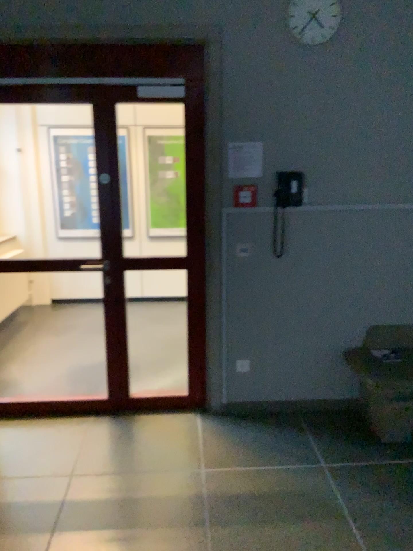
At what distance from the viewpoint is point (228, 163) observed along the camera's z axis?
290 cm

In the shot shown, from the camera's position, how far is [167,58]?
109 inches

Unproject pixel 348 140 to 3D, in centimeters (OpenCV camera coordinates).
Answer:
(89, -81, 288)

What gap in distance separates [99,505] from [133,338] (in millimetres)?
2415

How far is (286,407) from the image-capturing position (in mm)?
3238

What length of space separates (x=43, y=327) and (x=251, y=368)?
2.62 meters

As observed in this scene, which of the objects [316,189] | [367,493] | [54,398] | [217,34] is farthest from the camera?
[54,398]

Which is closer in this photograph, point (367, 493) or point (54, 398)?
point (367, 493)

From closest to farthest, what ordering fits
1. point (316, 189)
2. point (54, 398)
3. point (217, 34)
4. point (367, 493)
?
point (367, 493)
point (217, 34)
point (316, 189)
point (54, 398)

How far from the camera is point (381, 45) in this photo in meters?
2.77

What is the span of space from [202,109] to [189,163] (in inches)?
13.1

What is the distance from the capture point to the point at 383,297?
3.12 m

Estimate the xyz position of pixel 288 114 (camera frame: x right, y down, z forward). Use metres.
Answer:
(0.51, -0.95, 2.84)

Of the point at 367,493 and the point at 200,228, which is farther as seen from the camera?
the point at 200,228

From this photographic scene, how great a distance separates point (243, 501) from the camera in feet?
7.66

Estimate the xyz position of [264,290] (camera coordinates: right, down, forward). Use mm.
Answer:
(392, 140, 3082)

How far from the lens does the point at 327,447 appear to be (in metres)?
2.78

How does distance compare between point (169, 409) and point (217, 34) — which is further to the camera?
point (169, 409)

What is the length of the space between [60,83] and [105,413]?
214cm

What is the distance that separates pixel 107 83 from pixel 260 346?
1939 millimetres

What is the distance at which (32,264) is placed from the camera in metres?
3.10

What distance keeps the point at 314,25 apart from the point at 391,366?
2.10 metres

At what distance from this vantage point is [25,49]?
274 centimetres
